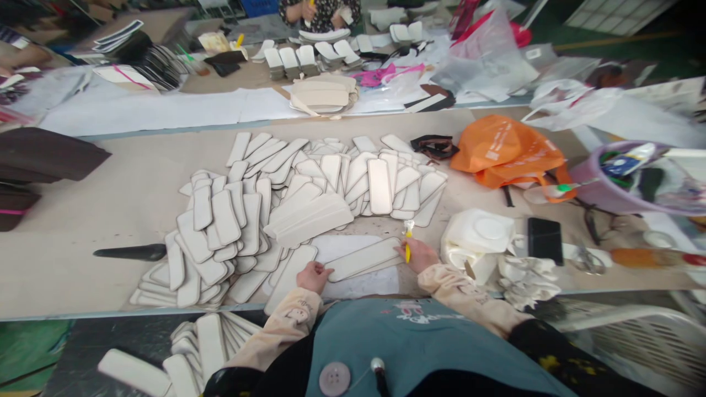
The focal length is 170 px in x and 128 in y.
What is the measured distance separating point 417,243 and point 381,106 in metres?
0.795

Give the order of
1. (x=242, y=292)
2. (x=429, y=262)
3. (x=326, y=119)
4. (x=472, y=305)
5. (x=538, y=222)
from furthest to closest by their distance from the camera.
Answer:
(x=326, y=119) > (x=538, y=222) > (x=242, y=292) > (x=429, y=262) > (x=472, y=305)

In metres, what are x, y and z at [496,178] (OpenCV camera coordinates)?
(0.454, -0.102, 0.520)

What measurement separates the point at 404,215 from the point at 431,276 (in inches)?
8.76

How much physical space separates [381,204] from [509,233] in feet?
1.070

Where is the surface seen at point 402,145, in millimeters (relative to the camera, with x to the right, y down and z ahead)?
(215, -306, 676)

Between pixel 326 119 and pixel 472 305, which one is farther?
pixel 326 119

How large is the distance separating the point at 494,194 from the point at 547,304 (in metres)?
0.692

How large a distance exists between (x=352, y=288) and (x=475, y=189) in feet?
1.898

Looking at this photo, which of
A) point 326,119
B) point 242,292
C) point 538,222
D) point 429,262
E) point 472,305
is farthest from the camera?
point 326,119

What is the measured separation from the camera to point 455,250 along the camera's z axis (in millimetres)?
463

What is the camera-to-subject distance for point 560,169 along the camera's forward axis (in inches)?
21.27

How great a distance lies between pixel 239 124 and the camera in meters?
0.796

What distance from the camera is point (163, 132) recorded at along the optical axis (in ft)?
2.666

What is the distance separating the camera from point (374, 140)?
693 mm

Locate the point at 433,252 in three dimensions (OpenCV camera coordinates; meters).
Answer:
(0.220, 0.166, 0.437)

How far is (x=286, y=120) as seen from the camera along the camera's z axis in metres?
0.791

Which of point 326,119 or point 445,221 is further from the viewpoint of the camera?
point 326,119

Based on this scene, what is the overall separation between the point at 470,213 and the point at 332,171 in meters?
0.421

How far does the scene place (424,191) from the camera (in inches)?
22.27

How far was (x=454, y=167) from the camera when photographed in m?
0.608

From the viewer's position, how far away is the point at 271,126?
2.530ft

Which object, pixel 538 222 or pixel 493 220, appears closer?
pixel 493 220
